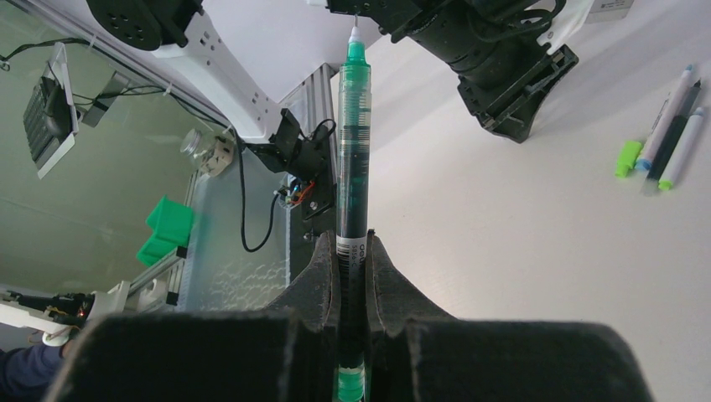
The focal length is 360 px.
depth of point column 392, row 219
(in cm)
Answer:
The depth is 50.5 centimeters.
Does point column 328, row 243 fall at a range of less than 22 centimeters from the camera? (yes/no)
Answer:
yes
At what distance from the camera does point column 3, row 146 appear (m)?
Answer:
Point column 3, row 146 sits about 1.358 meters away.
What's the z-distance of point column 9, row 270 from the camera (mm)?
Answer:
About 1659 millimeters.
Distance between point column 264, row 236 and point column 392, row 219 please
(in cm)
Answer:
Roughly 29.9 centimeters.
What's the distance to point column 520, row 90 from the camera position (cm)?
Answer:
34.2 centimeters.
